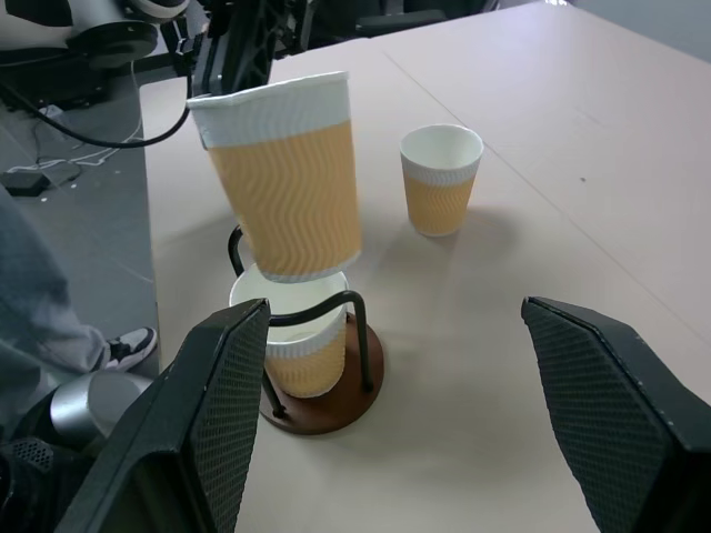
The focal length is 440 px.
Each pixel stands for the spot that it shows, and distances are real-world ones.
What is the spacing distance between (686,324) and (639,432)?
0.354m

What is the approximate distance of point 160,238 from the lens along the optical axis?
0.456m

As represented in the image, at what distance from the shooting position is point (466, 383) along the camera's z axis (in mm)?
320

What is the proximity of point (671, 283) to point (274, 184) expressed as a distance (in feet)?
1.171

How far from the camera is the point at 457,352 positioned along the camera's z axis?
0.338 metres

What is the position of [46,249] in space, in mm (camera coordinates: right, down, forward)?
(-591, -33, 847)

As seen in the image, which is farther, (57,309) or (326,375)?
(57,309)

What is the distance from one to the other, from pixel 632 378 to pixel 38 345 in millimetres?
1046

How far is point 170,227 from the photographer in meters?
0.467

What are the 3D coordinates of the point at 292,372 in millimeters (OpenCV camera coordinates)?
(-34, 65, 269)

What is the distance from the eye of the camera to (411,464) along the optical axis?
0.284 meters

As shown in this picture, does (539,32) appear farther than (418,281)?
Yes

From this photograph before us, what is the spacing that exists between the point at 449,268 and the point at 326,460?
198 mm

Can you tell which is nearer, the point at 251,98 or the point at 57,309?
the point at 251,98

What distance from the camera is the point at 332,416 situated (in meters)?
0.305

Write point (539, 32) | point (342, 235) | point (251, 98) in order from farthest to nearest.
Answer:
1. point (539, 32)
2. point (342, 235)
3. point (251, 98)

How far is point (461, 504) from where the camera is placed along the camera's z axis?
265 mm

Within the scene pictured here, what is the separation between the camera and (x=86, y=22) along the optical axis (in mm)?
317

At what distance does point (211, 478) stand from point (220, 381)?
0.014 metres

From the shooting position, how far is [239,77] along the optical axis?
0.223 meters

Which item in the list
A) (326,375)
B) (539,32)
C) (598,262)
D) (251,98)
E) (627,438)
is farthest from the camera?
(539,32)

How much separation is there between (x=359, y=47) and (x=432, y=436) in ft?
2.245

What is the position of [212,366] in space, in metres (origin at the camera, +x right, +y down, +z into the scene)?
(-0.022, 0.016, 0.070)
